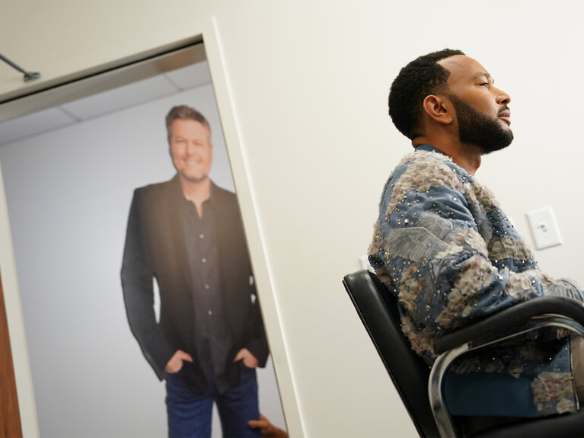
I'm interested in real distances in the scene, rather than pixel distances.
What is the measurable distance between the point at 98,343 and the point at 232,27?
2496mm

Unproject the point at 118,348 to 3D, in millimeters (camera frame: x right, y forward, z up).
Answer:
(-1127, 4005, -841)

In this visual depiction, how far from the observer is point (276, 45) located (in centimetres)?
232

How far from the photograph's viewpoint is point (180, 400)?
386cm

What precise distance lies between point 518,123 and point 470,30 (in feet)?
1.25

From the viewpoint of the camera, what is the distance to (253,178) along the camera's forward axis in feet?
7.42

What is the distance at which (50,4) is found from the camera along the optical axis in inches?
101

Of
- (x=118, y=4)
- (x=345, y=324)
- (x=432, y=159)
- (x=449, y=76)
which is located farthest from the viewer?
(x=118, y=4)

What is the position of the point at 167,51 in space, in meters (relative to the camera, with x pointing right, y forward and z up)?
(-0.50, 2.44, 0.66)

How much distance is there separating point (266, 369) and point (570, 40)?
2.54m

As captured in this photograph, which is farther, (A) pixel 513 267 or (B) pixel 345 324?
(B) pixel 345 324

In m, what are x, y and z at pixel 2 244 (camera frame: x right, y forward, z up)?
(-1.18, 2.53, -0.11)

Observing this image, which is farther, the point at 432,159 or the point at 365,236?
the point at 365,236

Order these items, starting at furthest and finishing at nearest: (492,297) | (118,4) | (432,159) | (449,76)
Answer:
(118,4) > (449,76) > (432,159) > (492,297)

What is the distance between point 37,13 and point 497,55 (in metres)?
1.85

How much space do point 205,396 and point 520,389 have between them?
3.02 meters

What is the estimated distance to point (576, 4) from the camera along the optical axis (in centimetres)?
212

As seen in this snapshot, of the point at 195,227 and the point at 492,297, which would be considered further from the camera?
the point at 195,227

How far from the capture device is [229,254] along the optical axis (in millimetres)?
3900

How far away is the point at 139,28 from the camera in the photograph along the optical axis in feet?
8.03

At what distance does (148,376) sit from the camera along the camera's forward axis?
3935mm

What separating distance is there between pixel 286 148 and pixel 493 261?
1.17 meters

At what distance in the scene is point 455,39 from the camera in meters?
2.17
